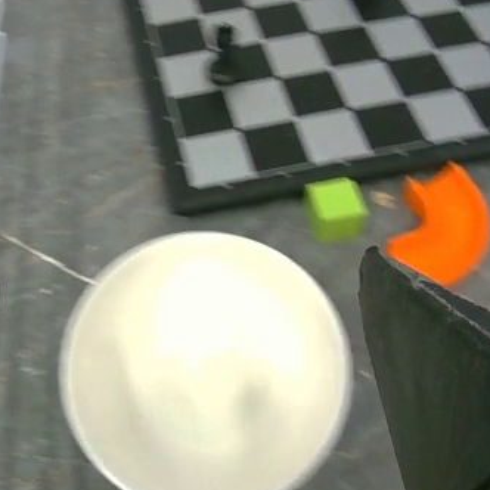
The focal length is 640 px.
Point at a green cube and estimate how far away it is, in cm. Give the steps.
Position in the image: (335, 199)
Edge pixels: (330, 180), (344, 237)
Size in pixels = sqrt((344 - 330)^2 + (237 - 180)^2) = 59 px
True size ≈ 3.3 cm
Distance from the camera = focal length * true size / size in pixels = 640 * 3.3 / 59 = 35.8 cm
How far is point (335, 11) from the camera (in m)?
0.444
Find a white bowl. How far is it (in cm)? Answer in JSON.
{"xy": [205, 354], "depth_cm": 29.4}
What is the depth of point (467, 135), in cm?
37.8
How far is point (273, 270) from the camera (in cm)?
28.8
